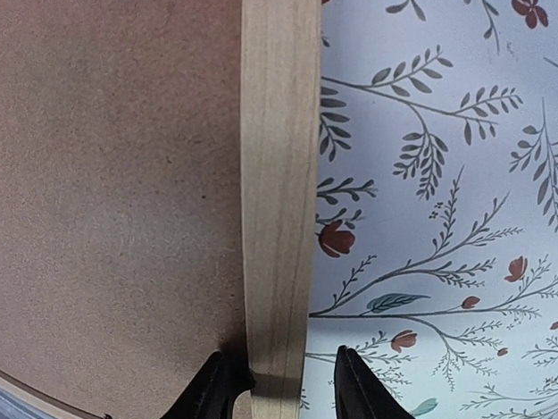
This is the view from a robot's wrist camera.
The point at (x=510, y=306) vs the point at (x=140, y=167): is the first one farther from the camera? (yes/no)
yes
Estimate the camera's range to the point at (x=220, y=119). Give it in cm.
roughly 7.3 centimeters
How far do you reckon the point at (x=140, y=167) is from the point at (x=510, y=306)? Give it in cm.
roughly 15.3 centimeters
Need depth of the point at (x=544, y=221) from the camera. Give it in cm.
roughly 9.1 centimeters
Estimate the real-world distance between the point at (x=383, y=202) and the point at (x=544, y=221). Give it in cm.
roughly 7.4 centimeters
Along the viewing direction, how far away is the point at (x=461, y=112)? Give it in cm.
roughly 8.4 centimeters
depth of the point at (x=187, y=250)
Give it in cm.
roughly 8.4 centimeters
